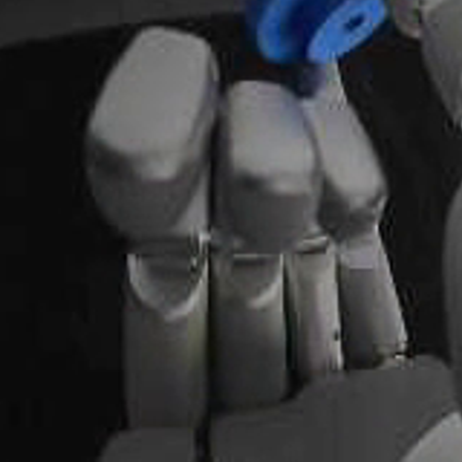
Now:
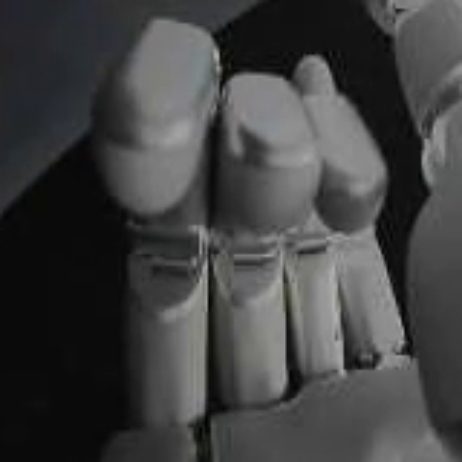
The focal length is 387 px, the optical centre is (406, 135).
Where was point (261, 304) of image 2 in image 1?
moved
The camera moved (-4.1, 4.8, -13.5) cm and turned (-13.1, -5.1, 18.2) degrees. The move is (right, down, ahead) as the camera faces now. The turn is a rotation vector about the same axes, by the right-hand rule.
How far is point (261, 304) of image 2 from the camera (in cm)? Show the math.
Same point in image 1: it moved, so can't triangulate
Estimated depth ≈ 8.1 cm
